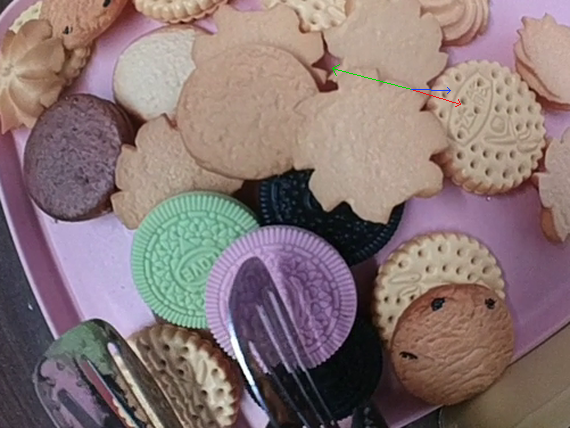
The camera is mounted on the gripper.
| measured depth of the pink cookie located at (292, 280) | 110 millimetres |
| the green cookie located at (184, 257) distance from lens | 114 millimetres |
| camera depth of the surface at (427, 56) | 115 millimetres |
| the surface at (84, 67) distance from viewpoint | 130 millimetres |
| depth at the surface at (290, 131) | 112 millimetres |
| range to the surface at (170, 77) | 124 millimetres |
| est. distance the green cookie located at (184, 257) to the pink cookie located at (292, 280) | 33 millimetres |
